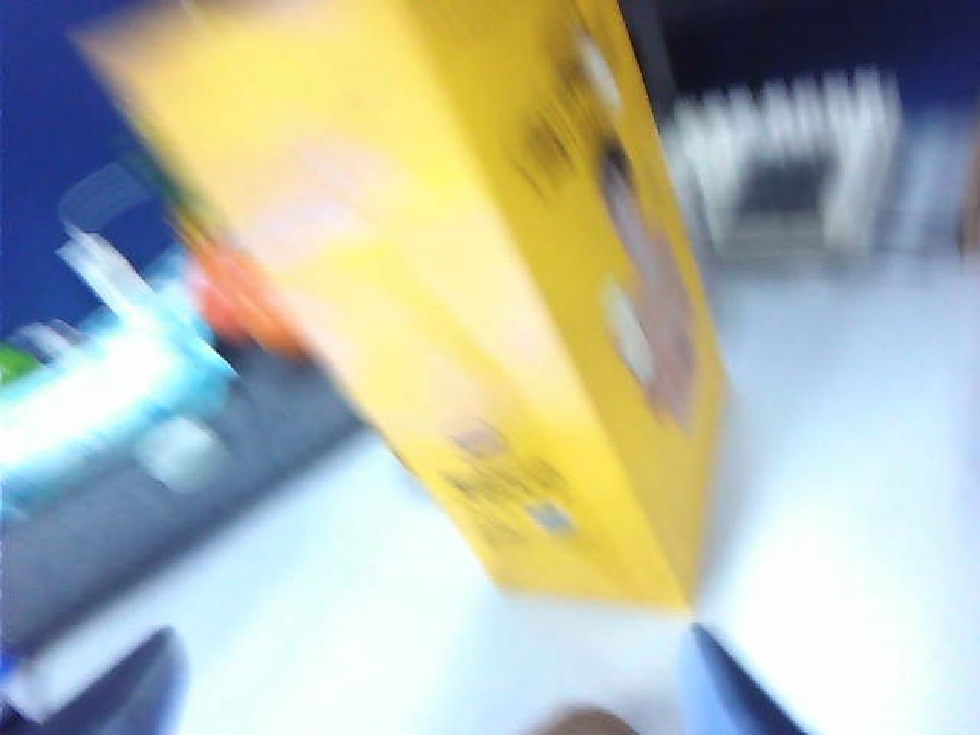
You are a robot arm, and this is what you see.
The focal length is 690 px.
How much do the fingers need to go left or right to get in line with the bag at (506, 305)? Right: 0.3 inches.
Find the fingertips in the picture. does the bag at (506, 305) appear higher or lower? Higher.
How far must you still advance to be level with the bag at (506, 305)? About 4.8 inches.
